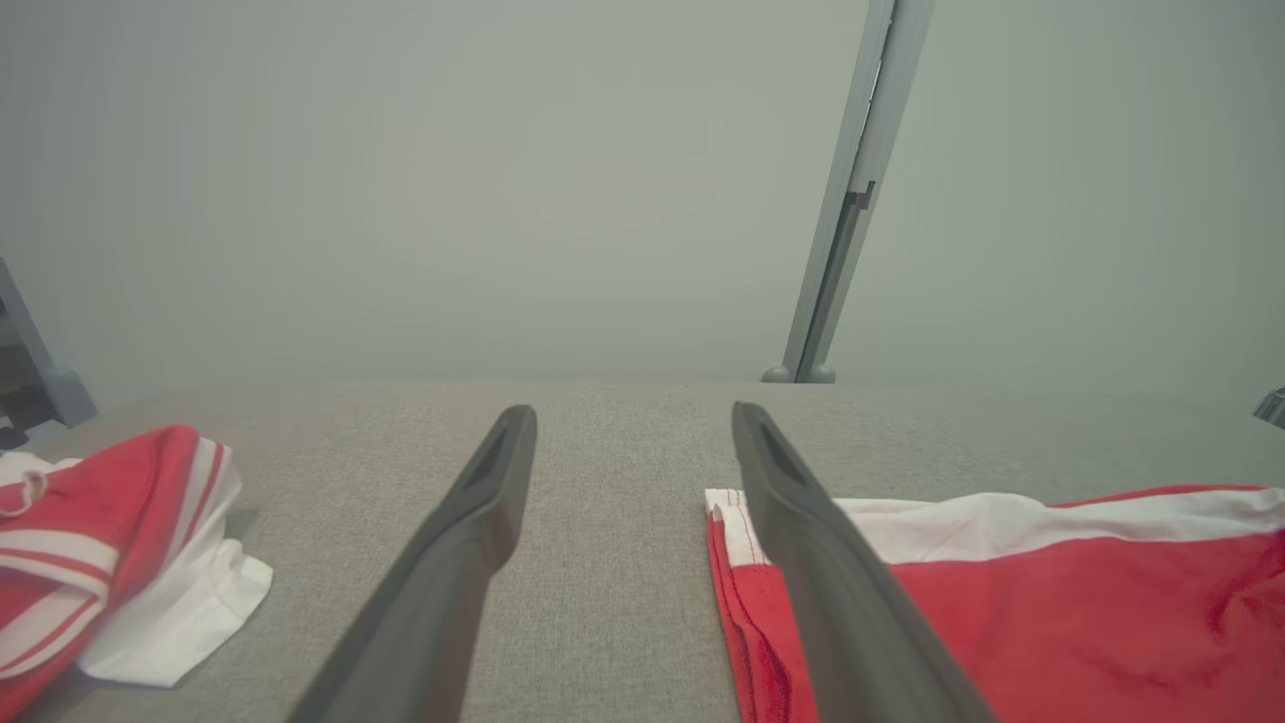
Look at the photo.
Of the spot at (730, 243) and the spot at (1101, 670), the spot at (730, 243) is higher.
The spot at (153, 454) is 2 inches above the table.
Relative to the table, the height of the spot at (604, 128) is 7 inches.
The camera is 7 inches above the table.
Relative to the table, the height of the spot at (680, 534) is 0 inches.
